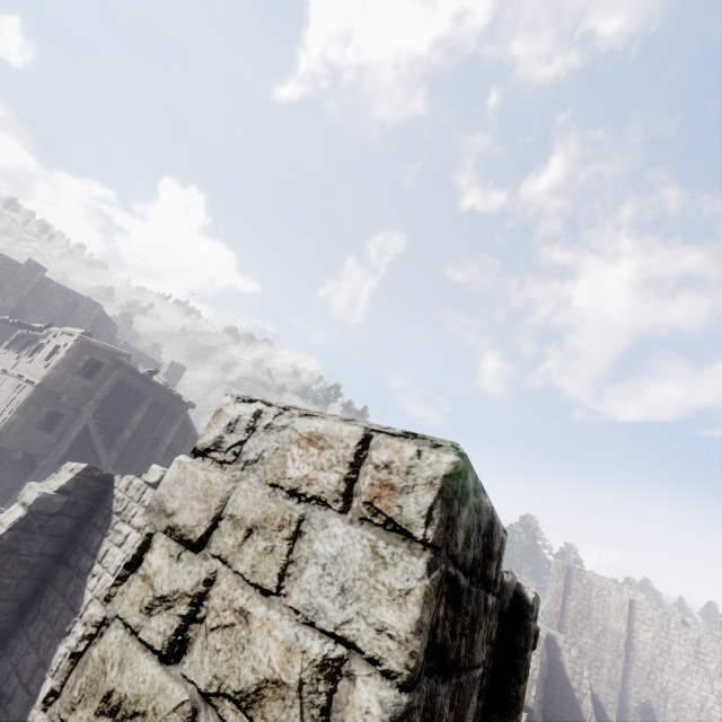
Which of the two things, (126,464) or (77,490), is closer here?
(77,490)

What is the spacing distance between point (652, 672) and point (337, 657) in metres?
45.3

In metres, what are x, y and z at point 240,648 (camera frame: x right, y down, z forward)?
(-0.39, 0.93, 1.17)

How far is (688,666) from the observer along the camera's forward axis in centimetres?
2930

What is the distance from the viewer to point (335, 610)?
3.66 feet

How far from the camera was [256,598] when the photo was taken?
1237 mm

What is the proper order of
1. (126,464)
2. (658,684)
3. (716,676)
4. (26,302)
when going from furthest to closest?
(716,676), (658,684), (26,302), (126,464)

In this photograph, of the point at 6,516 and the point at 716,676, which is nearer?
the point at 6,516

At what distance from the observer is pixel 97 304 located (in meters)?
29.9

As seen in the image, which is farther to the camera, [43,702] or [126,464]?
[126,464]

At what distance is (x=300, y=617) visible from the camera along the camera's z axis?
1146 mm

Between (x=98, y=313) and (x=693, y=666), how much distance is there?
56462mm

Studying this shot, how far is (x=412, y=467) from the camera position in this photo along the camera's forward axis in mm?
1271

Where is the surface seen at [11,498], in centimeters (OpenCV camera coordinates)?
(-1499, 589, 1550)

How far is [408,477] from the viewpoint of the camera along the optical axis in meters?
1.26

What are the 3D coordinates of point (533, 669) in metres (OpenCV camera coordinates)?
(10.48, 18.80, 22.00)

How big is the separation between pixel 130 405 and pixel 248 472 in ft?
77.4

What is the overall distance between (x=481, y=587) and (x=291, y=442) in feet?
3.56

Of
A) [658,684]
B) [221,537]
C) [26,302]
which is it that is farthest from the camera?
[658,684]

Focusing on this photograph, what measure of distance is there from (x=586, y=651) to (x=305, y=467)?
45.0 meters

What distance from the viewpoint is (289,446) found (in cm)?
155

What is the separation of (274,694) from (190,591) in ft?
1.64

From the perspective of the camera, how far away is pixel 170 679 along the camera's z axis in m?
1.20
